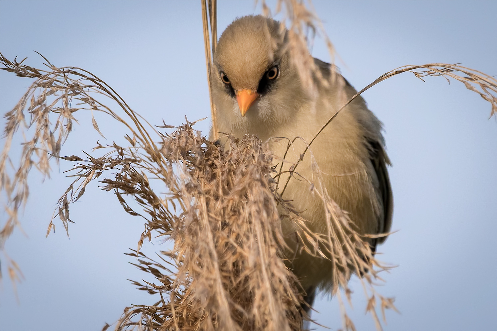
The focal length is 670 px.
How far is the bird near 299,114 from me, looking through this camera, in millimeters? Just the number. 180
